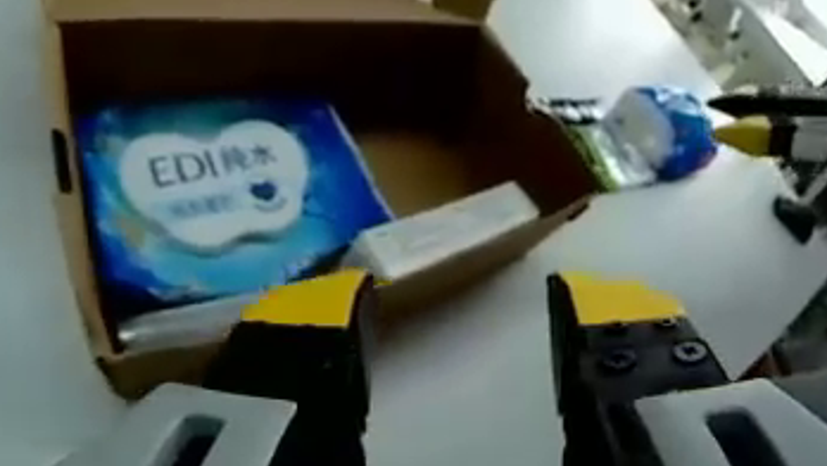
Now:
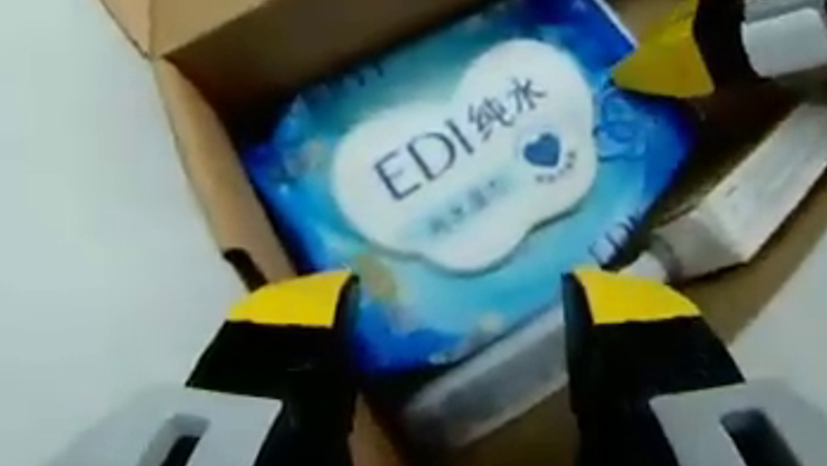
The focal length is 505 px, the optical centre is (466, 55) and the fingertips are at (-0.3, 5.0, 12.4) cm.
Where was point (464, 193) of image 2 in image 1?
[202, 198]
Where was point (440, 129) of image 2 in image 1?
[199, 154]
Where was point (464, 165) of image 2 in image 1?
[208, 181]
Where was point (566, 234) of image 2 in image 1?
[267, 249]
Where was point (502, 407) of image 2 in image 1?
[179, 339]
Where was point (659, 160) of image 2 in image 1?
[346, 226]
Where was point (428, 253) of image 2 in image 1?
[166, 225]
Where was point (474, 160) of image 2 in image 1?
[215, 180]
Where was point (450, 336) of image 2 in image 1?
[165, 282]
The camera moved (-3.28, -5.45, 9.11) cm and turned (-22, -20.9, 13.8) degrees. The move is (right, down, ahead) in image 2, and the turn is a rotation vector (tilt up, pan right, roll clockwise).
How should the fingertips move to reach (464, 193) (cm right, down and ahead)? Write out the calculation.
Match in image 1: (202, 198)
Lens distortion: too large to triangulate
Depth ~ 18.1 cm
Right of the camera ~ -0.1 cm
Down from the camera ~ 5.1 cm
Offset = (right, down, depth) - fingertips = (-0.1, 5.1, 18.1) - (-0.3, 5.0, 12.4) = (0.2, 0.1, 5.7) cm
Between the fingers? no
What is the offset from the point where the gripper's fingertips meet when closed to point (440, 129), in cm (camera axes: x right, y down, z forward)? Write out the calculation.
Match in image 1: (199, 154)
Lens distortion: too large to triangulate
Depth ~ 19.3 cm
Right of the camera = (x - centre x) * depth / focal length = (440 - 466) * 19.3 / 505 = -1.0 cm
Down from the camera = (y - centre y) * depth / focal length = (129 - 55) * 19.3 / 505 = 2.8 cm
Offset = (right, down, depth) - fingertips = (-1.0, 2.8, 19.3) - (-0.3, 5.0, 12.4) = (-0.7, -2.2, 6.9) cm
Between the fingers? no
